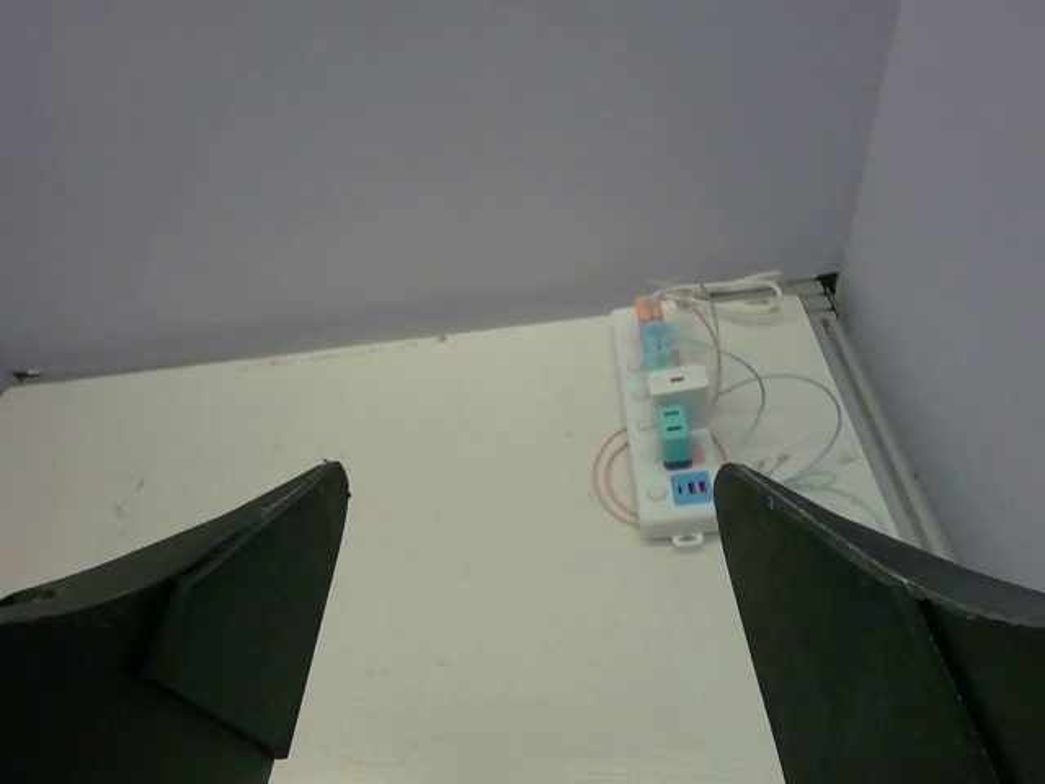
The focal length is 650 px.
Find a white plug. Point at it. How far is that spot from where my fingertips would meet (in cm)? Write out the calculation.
Where the fingertips would meet: at (529, 479), depth: about 14.9 cm
White plug: at (683, 384), depth: about 59.0 cm
Ahead = object depth - fingertip depth = 59.0 - 14.9 = 44.1 cm
Right of the fingertips: about 13.7 cm
Down from the fingertips: about -3.4 cm
Distance = sqrt(ahead^2 + right^2 + down^2) = sqrt(44.1^2 + 13.7^2 + (-3.4)^2) = 46.3 cm
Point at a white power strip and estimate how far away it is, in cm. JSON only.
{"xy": [676, 510], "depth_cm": 56.6}
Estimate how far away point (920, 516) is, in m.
0.568
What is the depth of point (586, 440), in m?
0.675
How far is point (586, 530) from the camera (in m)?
0.604
